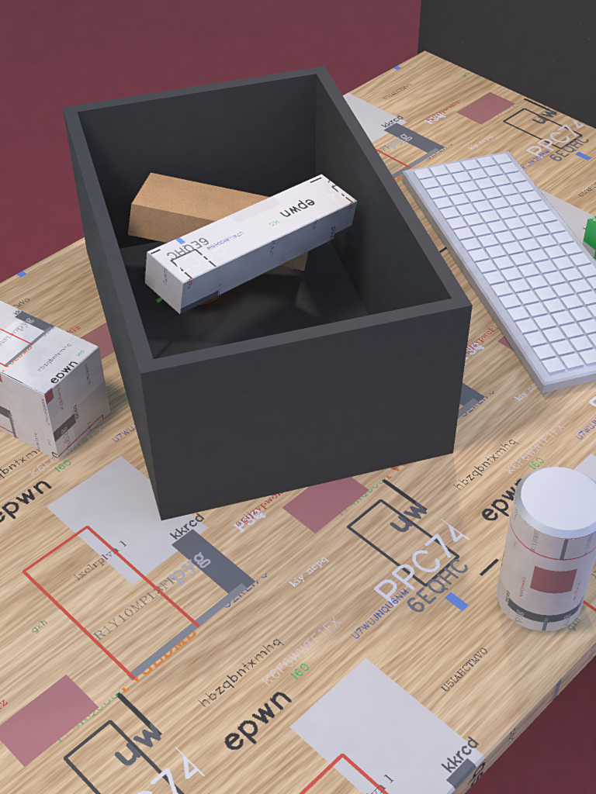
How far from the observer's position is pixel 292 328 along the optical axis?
1136 mm

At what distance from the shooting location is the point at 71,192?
2.544m

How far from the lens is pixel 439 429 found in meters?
0.996

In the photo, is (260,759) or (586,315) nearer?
(260,759)

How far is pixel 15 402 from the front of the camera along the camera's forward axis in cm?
99.9

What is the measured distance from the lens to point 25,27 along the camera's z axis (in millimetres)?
3069

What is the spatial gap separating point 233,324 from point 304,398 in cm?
24.1

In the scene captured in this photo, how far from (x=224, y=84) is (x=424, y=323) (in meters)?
0.381

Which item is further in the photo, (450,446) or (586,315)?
(586,315)

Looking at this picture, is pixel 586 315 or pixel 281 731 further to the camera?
pixel 586 315

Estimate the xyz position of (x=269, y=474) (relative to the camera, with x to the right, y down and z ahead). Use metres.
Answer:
(-0.023, 0.065, 0.972)

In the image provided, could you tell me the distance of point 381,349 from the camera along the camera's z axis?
908 mm

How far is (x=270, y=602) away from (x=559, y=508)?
0.786ft

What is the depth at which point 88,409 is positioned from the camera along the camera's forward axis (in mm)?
1027

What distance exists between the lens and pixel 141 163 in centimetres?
116.3

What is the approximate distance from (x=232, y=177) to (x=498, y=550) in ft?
1.612

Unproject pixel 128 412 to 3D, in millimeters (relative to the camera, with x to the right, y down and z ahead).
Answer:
(-154, 14, 1061)
